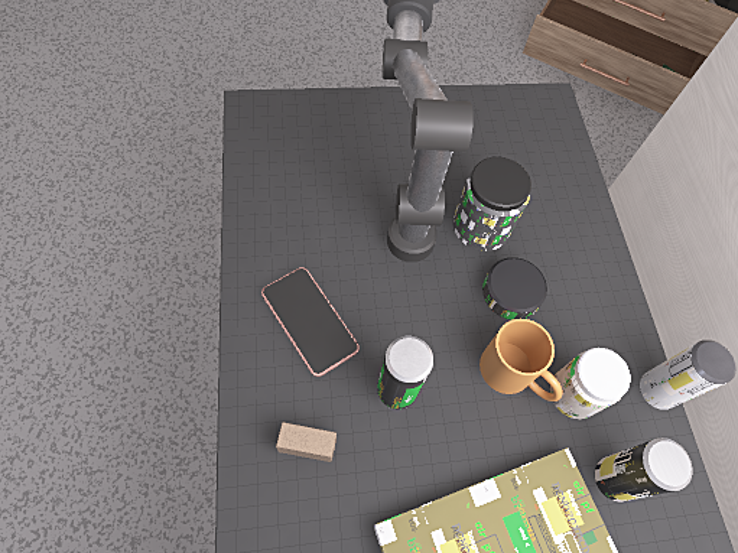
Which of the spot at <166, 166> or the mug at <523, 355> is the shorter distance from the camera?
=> the mug at <523, 355>
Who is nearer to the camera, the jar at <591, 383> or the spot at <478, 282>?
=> the jar at <591, 383>
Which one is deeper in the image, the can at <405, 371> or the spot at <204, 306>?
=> the spot at <204, 306>
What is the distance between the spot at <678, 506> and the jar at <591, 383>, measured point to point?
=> ~206 mm
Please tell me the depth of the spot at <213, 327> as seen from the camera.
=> ~1429 mm
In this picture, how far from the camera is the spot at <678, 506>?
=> ~702 mm
